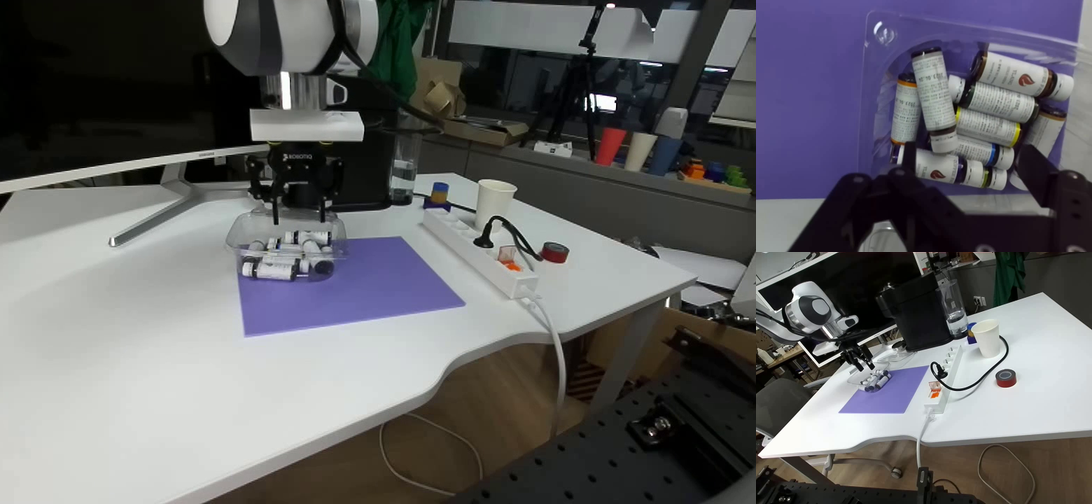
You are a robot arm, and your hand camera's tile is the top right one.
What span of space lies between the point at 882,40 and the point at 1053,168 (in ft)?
0.393

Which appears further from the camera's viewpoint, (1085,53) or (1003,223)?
(1085,53)

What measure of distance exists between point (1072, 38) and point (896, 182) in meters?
0.186

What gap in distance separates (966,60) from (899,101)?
6.4 centimetres

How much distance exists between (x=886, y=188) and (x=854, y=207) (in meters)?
0.023

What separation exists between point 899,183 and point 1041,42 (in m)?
0.168

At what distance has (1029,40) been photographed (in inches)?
8.13

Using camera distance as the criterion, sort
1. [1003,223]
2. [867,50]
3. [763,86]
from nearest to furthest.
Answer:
[1003,223] → [867,50] → [763,86]

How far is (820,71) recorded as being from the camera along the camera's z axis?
22.6 cm

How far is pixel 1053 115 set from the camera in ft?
0.667

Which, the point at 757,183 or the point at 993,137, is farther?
the point at 757,183

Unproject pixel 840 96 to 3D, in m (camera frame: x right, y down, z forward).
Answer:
(-0.076, -0.027, 0.234)

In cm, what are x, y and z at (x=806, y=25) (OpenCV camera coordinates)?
(-9.7, -8.3, 21.2)

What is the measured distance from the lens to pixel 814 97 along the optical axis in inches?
9.26

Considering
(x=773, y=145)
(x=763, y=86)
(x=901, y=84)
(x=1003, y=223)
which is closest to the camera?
(x=1003, y=223)

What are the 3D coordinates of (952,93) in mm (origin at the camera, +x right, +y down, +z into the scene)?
(23, -25, 201)

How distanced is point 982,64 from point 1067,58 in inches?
3.01

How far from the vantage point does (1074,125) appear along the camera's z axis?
231 mm

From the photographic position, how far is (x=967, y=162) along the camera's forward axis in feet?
0.712

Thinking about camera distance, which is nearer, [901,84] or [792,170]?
[901,84]

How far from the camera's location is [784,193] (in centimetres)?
27.8

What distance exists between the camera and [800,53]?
0.724 feet

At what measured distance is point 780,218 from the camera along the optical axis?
295 millimetres
